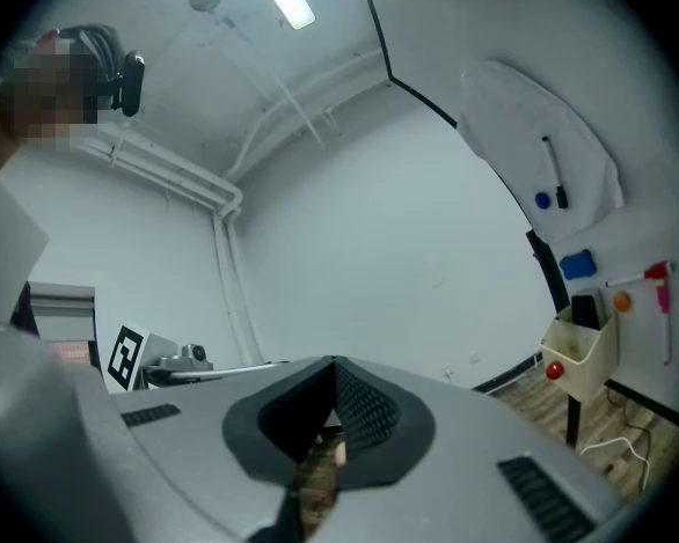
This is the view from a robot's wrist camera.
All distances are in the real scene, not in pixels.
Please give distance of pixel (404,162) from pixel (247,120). 1.99 m
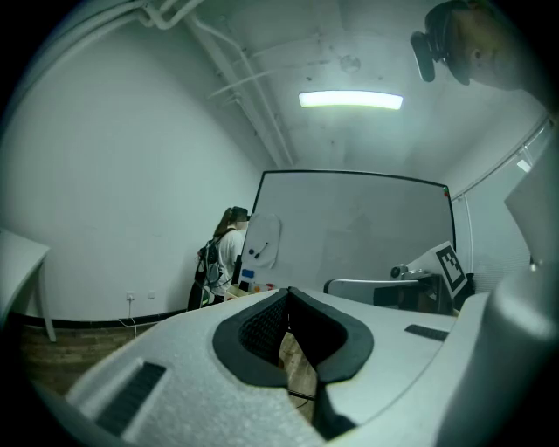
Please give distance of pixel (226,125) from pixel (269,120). 0.83 m
